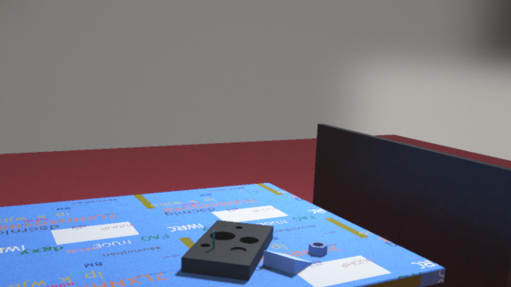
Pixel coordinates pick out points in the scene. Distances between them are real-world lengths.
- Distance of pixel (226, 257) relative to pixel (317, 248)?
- about 194 millimetres
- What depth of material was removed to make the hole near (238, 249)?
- about 5 millimetres
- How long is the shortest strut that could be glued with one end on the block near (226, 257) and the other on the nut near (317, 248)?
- about 80 millimetres
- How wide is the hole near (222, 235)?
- about 50 millimetres
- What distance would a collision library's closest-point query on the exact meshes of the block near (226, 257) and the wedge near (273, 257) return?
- about 9 millimetres
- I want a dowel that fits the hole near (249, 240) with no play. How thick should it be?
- about 38 millimetres
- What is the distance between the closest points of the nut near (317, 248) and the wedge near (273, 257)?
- about 31 millimetres
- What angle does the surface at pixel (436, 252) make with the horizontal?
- about 90 deg
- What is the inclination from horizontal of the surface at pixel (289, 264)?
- about 90 deg
